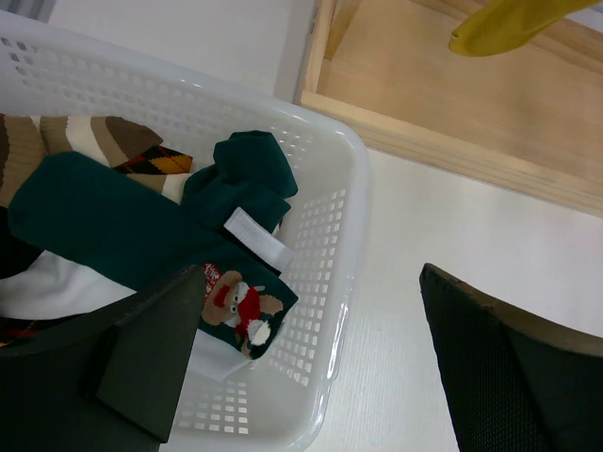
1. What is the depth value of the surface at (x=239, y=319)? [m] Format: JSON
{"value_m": 0.328}
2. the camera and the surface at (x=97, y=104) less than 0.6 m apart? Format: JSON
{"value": true}
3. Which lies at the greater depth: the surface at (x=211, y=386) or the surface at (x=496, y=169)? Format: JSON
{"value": "surface at (x=496, y=169)"}
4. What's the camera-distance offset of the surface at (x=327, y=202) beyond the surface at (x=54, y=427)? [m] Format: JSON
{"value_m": 0.263}
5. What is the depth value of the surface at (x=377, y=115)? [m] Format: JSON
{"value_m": 0.381}
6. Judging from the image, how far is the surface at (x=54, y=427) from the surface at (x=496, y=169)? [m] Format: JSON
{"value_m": 0.452}
